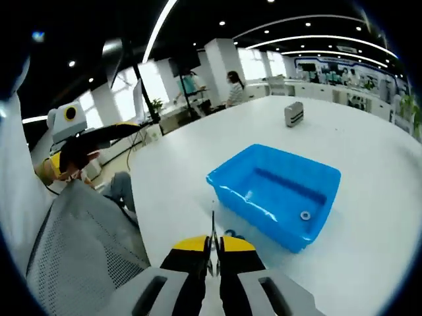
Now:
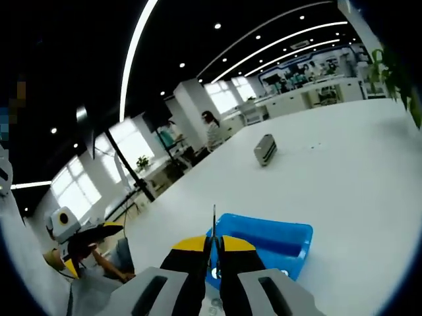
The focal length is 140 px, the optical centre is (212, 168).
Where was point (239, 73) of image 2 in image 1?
[277, 49]
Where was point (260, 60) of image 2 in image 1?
[302, 46]
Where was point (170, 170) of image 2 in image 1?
[183, 117]
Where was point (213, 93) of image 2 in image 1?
[245, 59]
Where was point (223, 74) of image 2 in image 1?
[260, 44]
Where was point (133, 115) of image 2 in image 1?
[157, 59]
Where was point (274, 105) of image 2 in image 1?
[303, 89]
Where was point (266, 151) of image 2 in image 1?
[294, 114]
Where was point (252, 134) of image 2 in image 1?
[278, 102]
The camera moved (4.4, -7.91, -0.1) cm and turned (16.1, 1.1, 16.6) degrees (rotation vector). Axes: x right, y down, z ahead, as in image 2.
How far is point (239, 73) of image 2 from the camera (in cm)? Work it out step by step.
In image 1: (277, 49)
Lens distortion: too large to triangulate
Depth by eye ≈ 511.9 cm
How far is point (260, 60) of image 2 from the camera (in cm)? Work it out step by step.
In image 1: (302, 46)
Lens distortion: too large to triangulate
Depth by eye ≈ 442.2 cm
